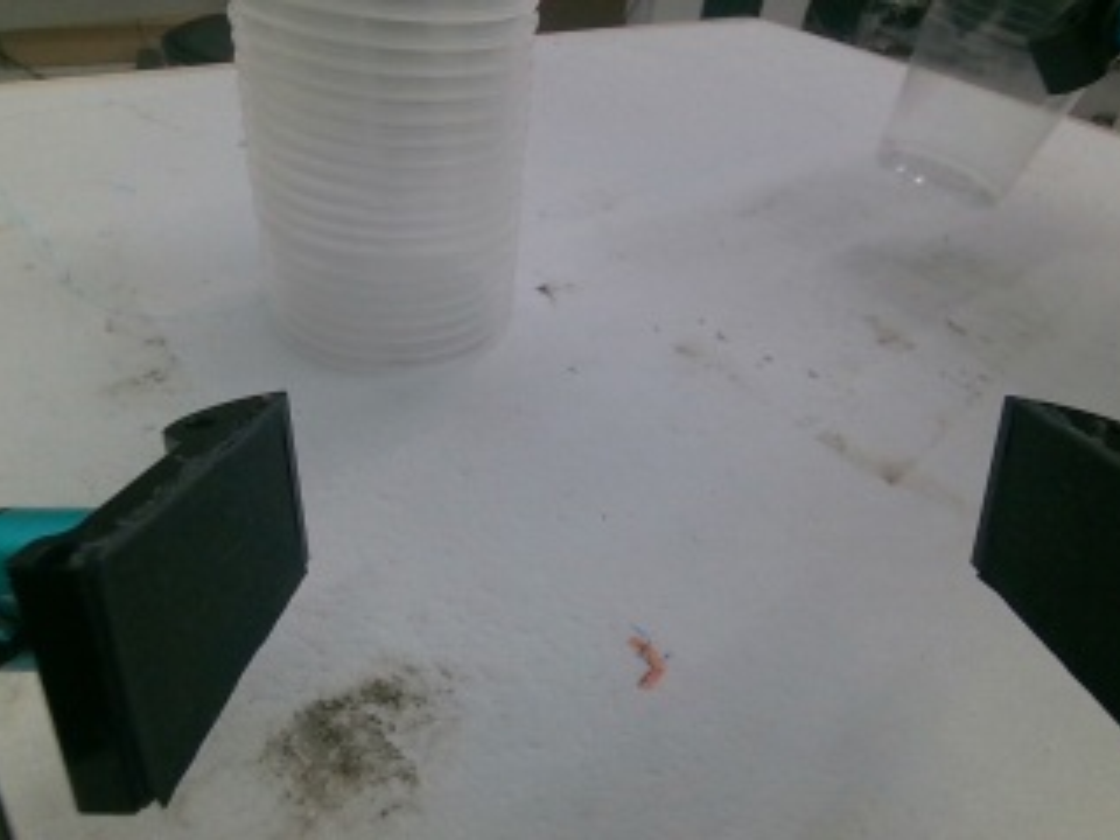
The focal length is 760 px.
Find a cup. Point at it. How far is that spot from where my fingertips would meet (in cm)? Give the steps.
Where the fingertips would meet: at (635, 470), depth ≈ 11.4 cm
Cup: at (974, 117), depth ≈ 27.7 cm
Forward = object depth − fingertip depth = 27.7 − 11.4 = 16.3 cm
Right of the fingertips ≈ 13.8 cm
Down from the fingertips ≈ -11.8 cm
Total distance = √(forward² + right² + down²) = √(16.3² + 13.8² + (-11.8)²) = 24.4 cm
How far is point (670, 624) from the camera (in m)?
0.15
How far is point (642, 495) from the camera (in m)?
0.18
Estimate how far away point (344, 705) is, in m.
0.13
